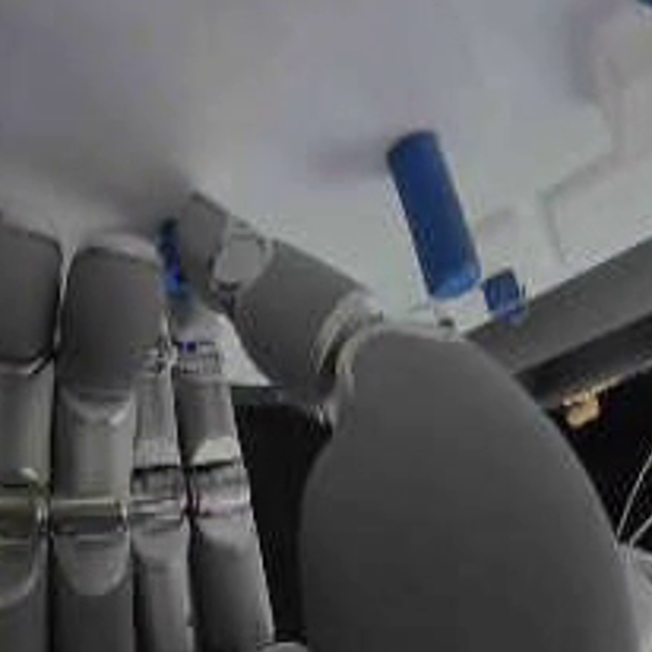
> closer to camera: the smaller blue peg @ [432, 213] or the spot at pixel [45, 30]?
The spot at pixel [45, 30].
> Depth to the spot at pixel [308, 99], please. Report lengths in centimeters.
10.4 centimetres.
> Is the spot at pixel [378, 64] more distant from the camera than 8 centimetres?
Yes.
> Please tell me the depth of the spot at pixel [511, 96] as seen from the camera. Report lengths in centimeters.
12.9 centimetres.
